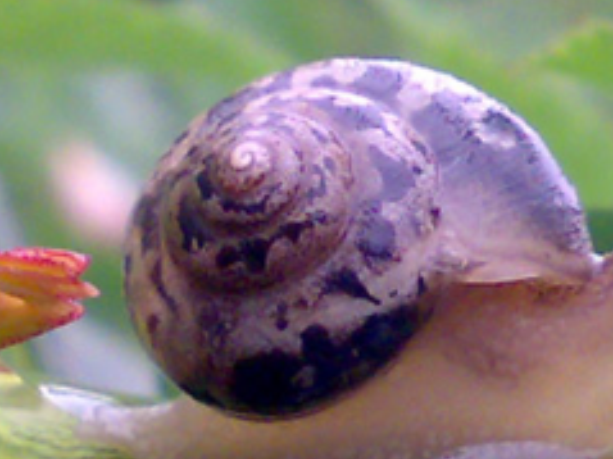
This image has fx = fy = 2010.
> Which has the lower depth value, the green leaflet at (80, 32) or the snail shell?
The snail shell.
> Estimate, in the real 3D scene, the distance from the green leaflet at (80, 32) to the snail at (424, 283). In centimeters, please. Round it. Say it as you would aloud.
Four centimetres.
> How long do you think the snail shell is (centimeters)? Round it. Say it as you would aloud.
Two centimetres.
